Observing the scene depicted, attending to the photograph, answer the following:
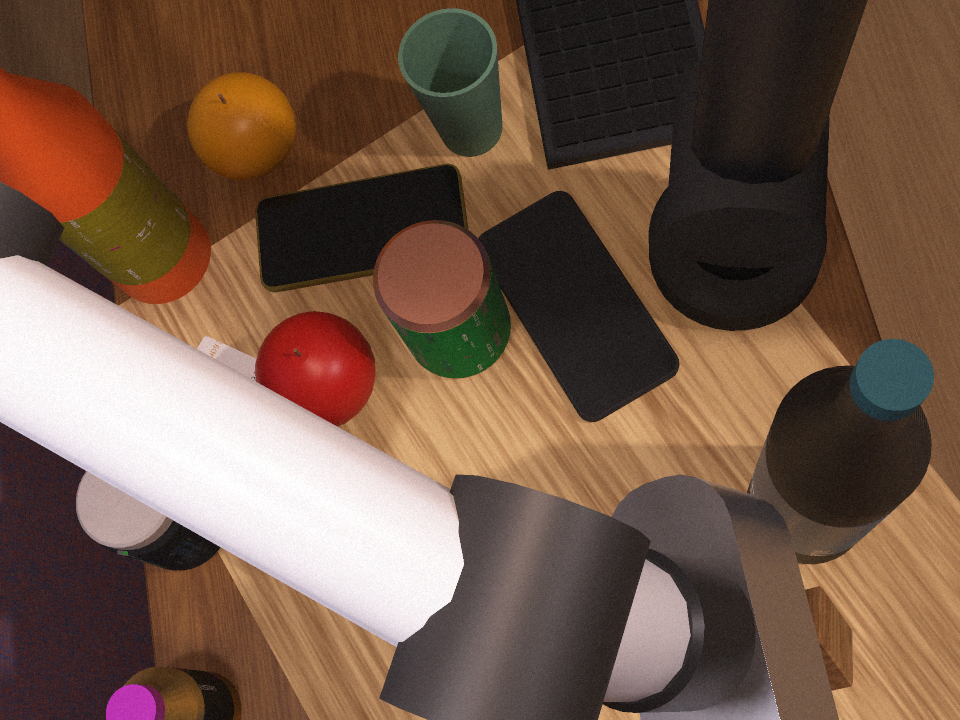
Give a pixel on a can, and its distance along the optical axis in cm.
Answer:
(443, 298), 71.4 cm

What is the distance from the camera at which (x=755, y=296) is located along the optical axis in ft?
2.506

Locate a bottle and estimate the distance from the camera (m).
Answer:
[847,448], 0.532 m

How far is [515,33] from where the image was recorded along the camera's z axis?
34.94 inches

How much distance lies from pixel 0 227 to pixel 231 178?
0.489 metres

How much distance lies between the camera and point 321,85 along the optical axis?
899mm

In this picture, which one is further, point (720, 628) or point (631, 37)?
point (631, 37)

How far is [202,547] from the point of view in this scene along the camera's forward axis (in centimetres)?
77.3

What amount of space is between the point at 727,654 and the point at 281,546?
17.3cm

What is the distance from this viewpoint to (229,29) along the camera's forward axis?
92.6cm

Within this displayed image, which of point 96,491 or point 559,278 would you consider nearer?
point 96,491

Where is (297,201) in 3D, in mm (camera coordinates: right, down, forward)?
(-134, -116, 863)

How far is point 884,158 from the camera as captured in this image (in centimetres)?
149.2

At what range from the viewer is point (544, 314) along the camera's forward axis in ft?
2.657

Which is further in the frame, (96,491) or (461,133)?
(461,133)

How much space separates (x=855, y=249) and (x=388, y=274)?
0.909 m

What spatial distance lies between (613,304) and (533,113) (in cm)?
16.4

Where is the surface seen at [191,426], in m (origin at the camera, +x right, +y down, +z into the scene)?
(-0.088, 0.020, 0.359)

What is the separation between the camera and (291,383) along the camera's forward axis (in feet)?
2.476
